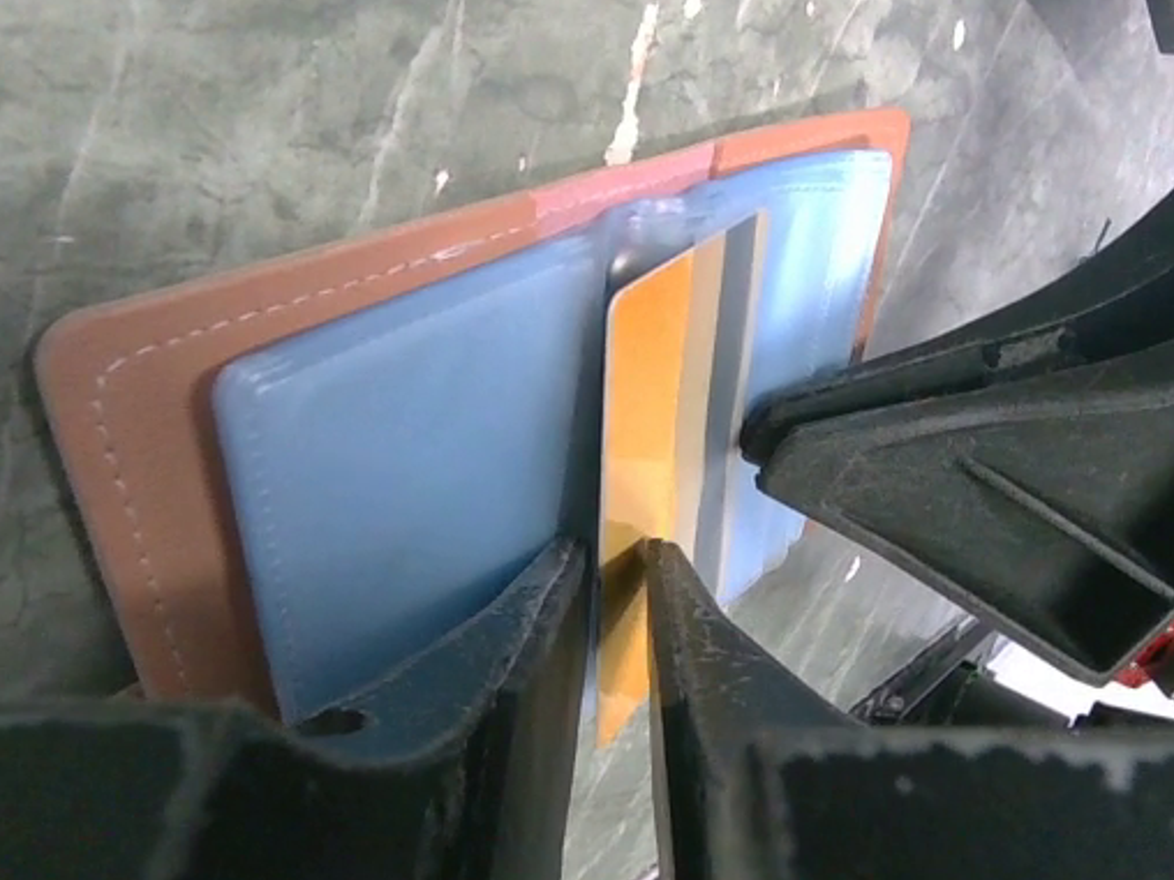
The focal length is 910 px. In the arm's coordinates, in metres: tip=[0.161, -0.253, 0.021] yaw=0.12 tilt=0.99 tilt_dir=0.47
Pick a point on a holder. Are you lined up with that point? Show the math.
Holder: at (121, 449)
Spot straight below the gripper: (630, 555)
Error right in the image: about -0.066 m
Error up in the image: about 0.053 m
Image right, in the arm's axes = (cos(yaw), sin(yaw)) = (cos(0.12), sin(0.12)) = (0.993, 0.120)
Image up, in the arm's axes = (-sin(yaw), cos(yaw)) = (-0.120, 0.993)
Move = error right * image right + error up * image up = -0.066 * (0.993, 0.120) + 0.053 * (-0.120, 0.993) = (-0.072, 0.045) m
Goal = tip + move = (0.161, -0.253) + (-0.072, 0.045) = (0.089, -0.208) m
Distance to move = sqrt((-0.072)^2 + 0.045^2) = 0.085 m
Lined up (within 0.02 m)? 0.085 >= 0.02, so no
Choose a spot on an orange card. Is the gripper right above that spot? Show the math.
Orange card: at (652, 391)
Spot straight below the gripper: (630, 555)
Error right in the image: about 0.006 m
Error up in the image: about 0.028 m
Image right, in the arm's axes = (cos(yaw), sin(yaw)) = (cos(0.12), sin(0.12)) = (0.993, 0.120)
Image up, in the arm's axes = (-sin(yaw), cos(yaw)) = (-0.120, 0.993)
Move = error right * image right + error up * image up = 0.006 * (0.993, 0.120) + 0.028 * (-0.120, 0.993) = (0.003, 0.029) m
Goal = tip + move = (0.161, -0.253) + (0.003, 0.029) = (0.164, -0.224) m
Distance to move = sqrt(0.003^2 + 0.029^2) = 0.029 m
Lined up (within 0.02 m)? 0.029 >= 0.02, so no
